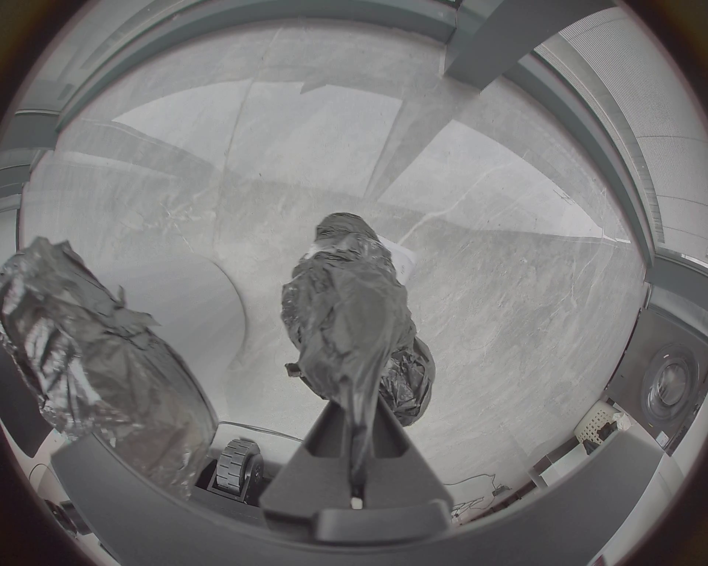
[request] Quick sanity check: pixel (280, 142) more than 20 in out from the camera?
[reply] no
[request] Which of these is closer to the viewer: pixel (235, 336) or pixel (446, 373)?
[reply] pixel (235, 336)
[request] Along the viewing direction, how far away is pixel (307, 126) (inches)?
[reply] 8
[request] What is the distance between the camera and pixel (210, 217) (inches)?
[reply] 9
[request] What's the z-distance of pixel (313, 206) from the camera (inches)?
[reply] 9
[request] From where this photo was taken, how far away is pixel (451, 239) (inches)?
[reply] 9
